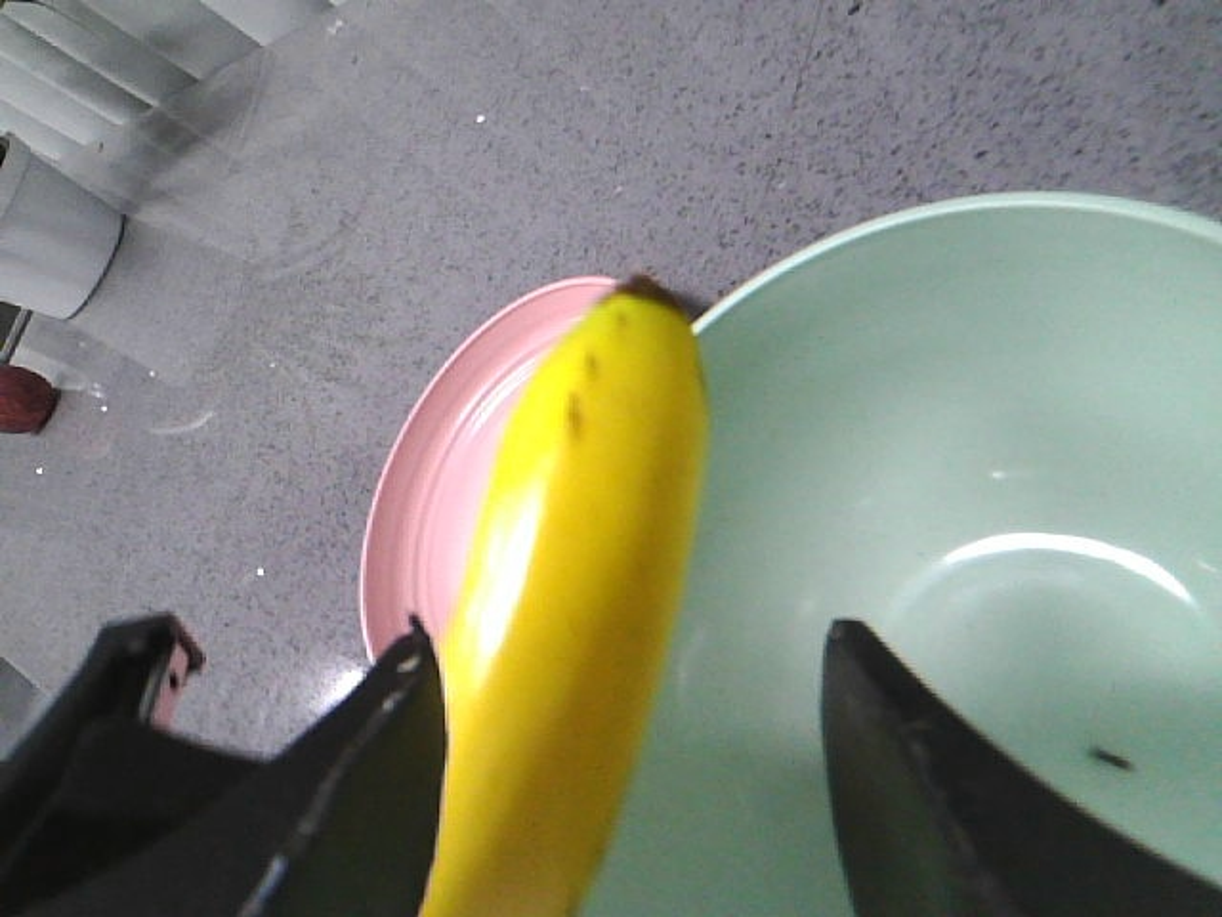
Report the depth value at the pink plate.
~45.7 cm

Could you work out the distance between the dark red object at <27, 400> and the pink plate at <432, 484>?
~74.3 cm

